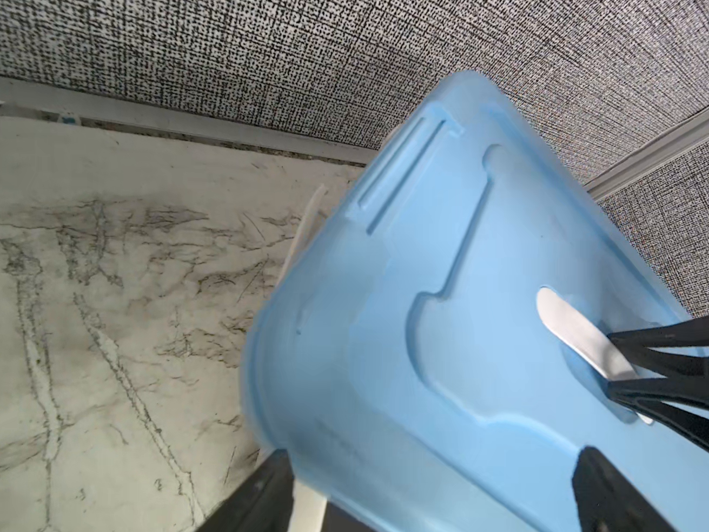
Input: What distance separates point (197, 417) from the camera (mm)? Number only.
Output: 270
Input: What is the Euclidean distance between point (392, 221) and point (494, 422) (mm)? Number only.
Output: 87
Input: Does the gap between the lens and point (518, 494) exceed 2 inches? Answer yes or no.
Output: Yes
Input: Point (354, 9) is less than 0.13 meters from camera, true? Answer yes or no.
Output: No
